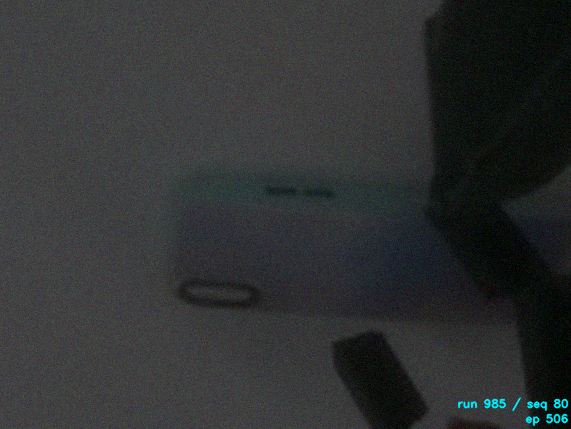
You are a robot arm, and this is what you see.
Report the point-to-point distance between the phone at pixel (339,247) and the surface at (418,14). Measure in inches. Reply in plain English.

The distance is about 4.5 inches.

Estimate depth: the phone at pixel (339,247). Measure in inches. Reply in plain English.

13.6 inches.

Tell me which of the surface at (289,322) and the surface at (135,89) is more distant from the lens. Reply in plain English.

I'd go with the surface at (289,322).

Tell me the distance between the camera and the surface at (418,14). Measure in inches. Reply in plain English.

10.1 inches or so.

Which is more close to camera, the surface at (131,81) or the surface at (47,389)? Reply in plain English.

That would be the surface at (131,81).

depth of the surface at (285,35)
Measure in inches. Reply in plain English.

About 10.2 inches.

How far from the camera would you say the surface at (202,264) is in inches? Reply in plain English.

Its depth is about 13.9 inches.

